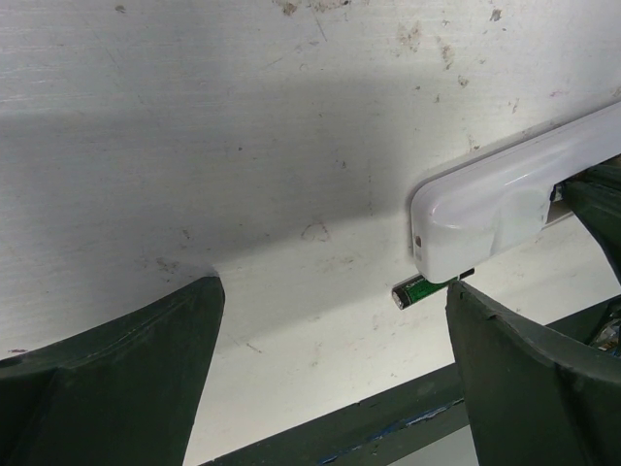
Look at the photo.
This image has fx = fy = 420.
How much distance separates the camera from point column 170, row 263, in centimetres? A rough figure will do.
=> 14
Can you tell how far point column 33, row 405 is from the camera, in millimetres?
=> 65
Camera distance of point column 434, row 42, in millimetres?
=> 129
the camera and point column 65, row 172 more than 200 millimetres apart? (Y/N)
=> N.
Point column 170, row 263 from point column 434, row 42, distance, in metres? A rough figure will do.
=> 0.11
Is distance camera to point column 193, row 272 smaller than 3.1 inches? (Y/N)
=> N.
